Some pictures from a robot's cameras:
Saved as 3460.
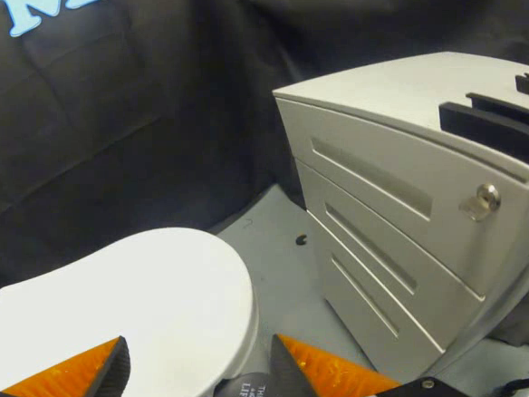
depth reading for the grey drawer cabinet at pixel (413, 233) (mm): 256
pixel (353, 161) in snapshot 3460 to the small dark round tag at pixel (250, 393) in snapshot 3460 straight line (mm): 270
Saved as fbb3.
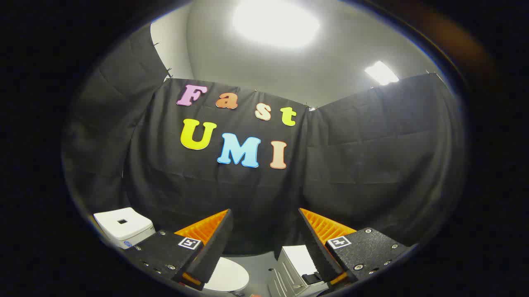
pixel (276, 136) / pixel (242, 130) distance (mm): 341
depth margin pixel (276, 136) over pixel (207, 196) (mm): 401
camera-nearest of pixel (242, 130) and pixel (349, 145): pixel (349, 145)
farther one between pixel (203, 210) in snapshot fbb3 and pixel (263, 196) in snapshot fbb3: pixel (263, 196) in snapshot fbb3
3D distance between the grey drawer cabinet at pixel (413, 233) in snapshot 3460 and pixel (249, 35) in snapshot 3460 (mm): 1036
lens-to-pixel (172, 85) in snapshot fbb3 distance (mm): 1110
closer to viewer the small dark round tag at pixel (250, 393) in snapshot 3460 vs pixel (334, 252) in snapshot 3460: small dark round tag at pixel (250, 393) in snapshot 3460
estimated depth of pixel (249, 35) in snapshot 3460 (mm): 965
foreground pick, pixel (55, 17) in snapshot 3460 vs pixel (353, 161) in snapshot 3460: pixel (353, 161) in snapshot 3460
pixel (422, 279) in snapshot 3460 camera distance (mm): 260
